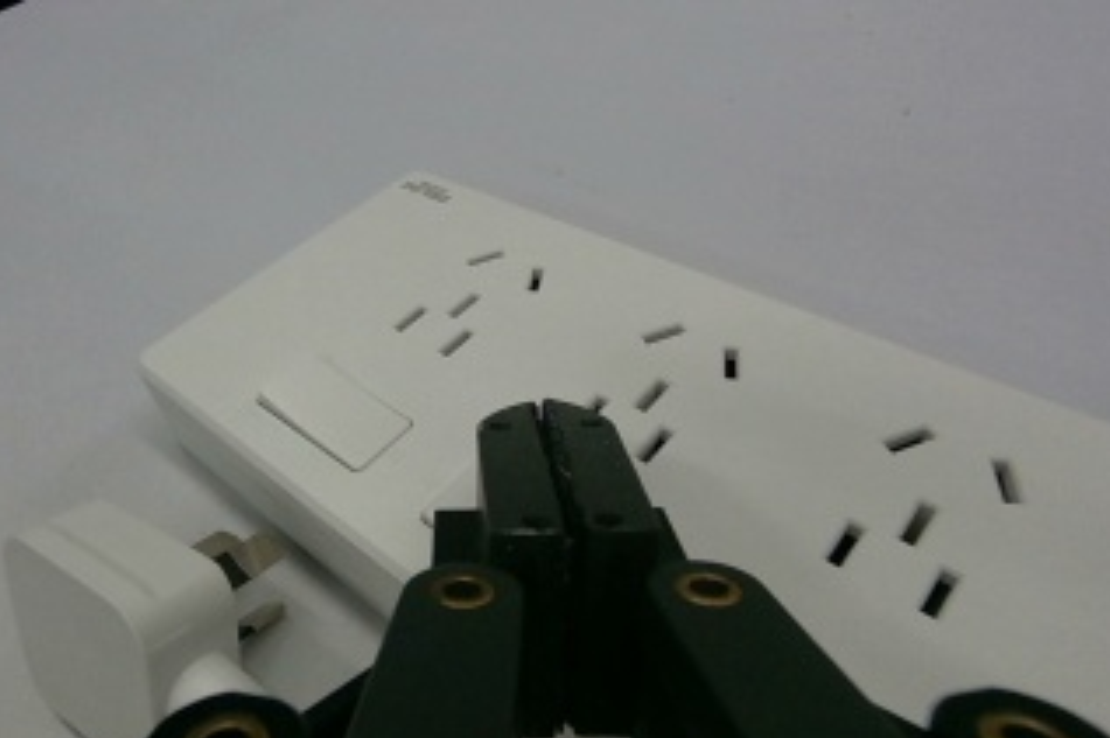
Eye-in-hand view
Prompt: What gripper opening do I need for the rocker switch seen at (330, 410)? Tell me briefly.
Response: It's about 1.5 cm across.

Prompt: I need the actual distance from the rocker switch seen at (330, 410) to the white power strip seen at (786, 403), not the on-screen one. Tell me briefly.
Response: Close to 7.7 cm.

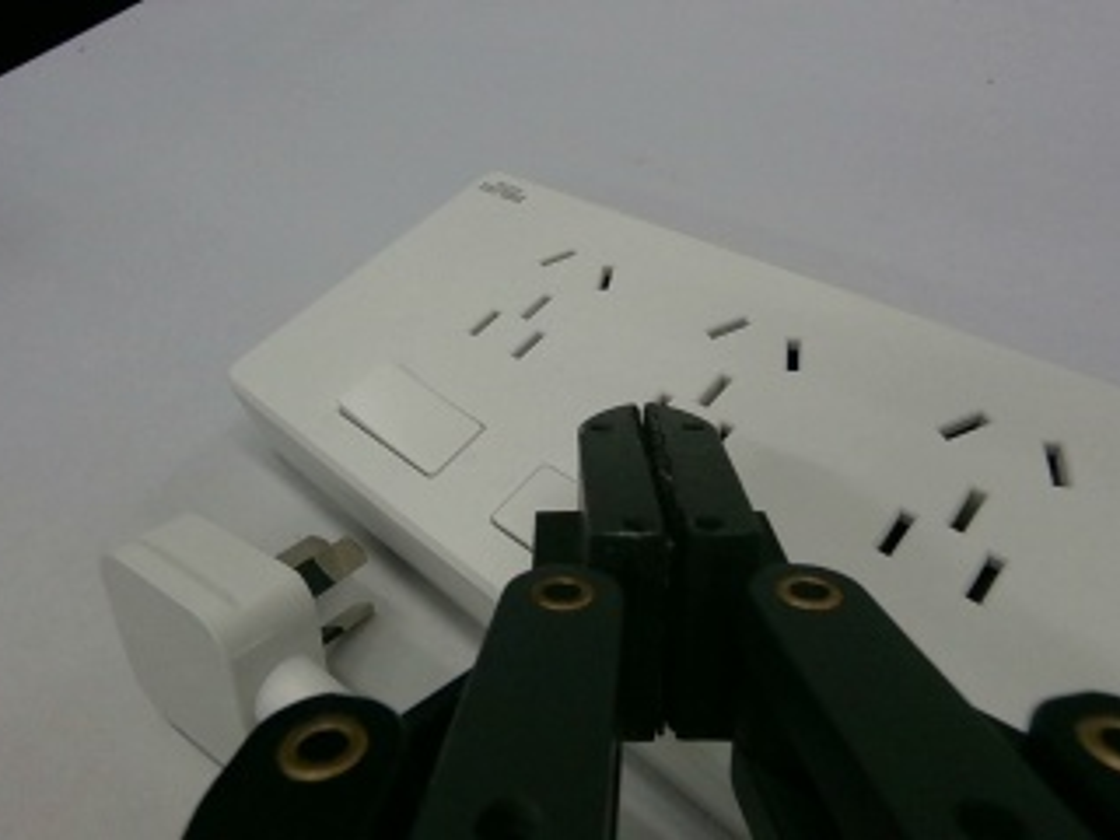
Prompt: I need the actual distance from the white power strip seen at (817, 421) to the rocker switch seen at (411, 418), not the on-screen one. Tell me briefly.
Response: Close to 7.1 cm.

